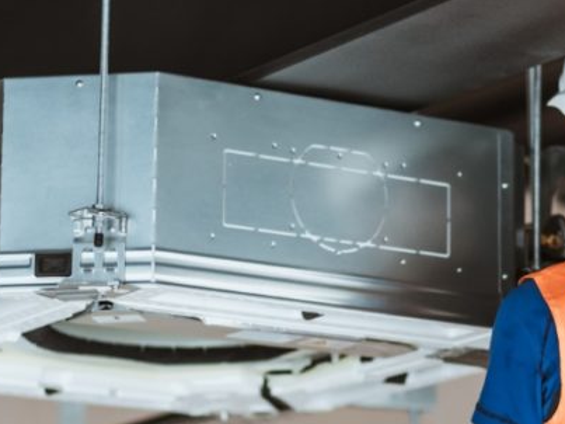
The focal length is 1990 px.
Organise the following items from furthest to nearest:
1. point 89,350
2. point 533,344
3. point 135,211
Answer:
1. point 89,350
2. point 135,211
3. point 533,344

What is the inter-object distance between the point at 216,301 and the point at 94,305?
222mm

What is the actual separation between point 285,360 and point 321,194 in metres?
0.83

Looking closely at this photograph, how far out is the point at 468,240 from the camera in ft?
12.5

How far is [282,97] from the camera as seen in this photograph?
12.2 feet

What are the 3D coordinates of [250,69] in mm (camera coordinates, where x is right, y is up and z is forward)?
(-64, 284, 3992)

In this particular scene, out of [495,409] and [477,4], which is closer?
[495,409]

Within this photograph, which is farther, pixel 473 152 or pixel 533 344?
pixel 473 152

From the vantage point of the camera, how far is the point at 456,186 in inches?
151

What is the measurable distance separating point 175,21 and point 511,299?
1.52m

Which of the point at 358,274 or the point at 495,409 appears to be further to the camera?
the point at 358,274

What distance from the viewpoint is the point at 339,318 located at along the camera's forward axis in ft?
12.1

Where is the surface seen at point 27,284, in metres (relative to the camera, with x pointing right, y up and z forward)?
(-0.45, -0.13, 3.53)

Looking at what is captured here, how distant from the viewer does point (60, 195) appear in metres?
3.55

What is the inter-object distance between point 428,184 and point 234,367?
0.85 metres

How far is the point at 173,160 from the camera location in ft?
11.6

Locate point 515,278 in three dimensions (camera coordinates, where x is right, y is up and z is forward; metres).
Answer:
(0.45, -0.13, 3.86)

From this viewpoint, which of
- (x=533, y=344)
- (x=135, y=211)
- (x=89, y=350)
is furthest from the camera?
(x=89, y=350)

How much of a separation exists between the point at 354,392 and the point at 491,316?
0.73 m

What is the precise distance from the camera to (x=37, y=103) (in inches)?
142

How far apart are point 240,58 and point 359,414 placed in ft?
20.1

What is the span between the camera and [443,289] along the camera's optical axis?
3750 mm

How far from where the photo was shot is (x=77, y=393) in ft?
14.7
